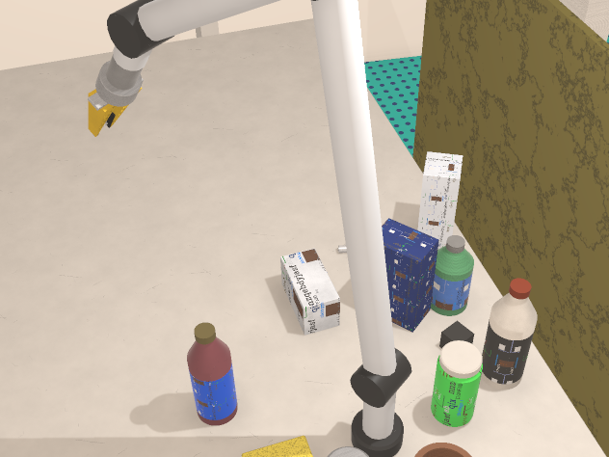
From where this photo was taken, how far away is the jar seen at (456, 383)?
Around 1.2m.

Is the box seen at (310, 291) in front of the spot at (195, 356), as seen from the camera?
No.

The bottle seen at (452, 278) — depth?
Around 1.3m.

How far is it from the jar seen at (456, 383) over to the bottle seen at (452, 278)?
Around 0.2m.

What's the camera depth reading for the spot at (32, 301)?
Around 1.4m.

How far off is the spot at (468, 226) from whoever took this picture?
Around 2.3m.

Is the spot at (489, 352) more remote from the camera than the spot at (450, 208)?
No.

